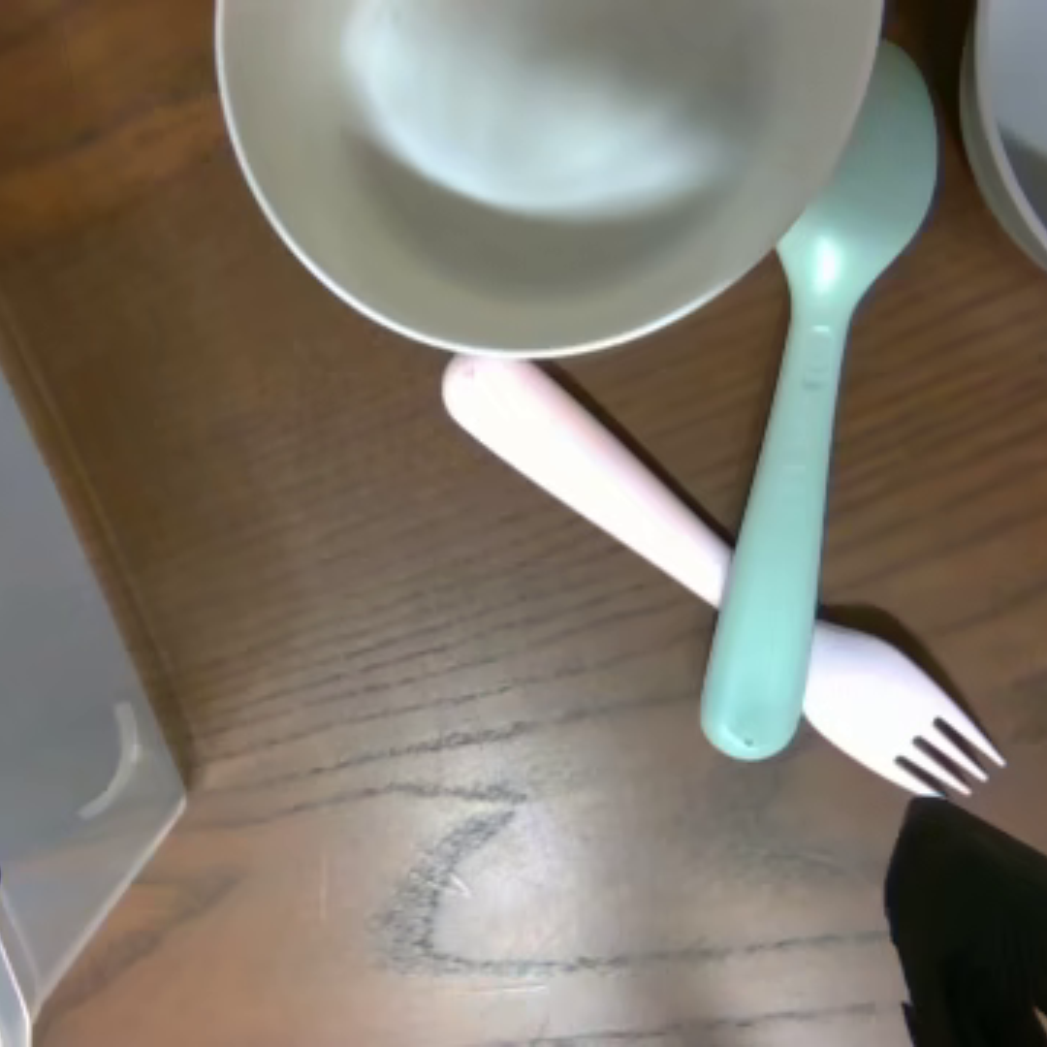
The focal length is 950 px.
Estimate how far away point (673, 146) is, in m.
0.210
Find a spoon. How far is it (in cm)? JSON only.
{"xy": [856, 228], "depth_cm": 19.9}
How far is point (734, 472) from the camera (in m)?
0.219
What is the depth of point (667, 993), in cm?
24.4
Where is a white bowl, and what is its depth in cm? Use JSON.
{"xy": [533, 164], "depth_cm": 21.6}
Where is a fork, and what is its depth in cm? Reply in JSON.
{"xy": [882, 711], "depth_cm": 21.6}
